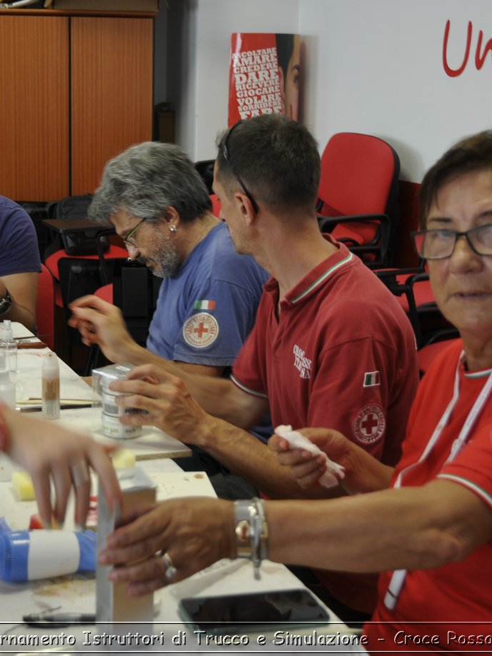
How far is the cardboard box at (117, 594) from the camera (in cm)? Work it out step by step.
Endpoints: (124, 469), (122, 634)
Physical span ≈ 23.6 cm
Span in the image = sqrt((124 - 122)^2 + (634 - 469)^2) = 165 px
Focal length ≈ 930 px
Distance = focal length * physical span / span in the image = 930 * 23.6 / 165 = 133.0 cm
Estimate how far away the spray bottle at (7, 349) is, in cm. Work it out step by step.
Endpoints: (3, 320), (15, 373)
Physical span ≈ 17.2 cm
Span in the image = sqrt((15 - 3)^2 + (373 - 320)^2) = 54 px
Distance = focal length * physical span / span in the image = 930 * 17.2 / 54 = 296.2 cm
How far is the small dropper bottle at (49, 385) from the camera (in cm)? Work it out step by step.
Endpoints: (51, 352), (51, 419)
Physical span ≈ 17.2 cm
Span in the image = 419 - 352 = 67 px
Distance = focal length * physical span / span in the image = 930 * 17.2 / 67 = 238.7 cm
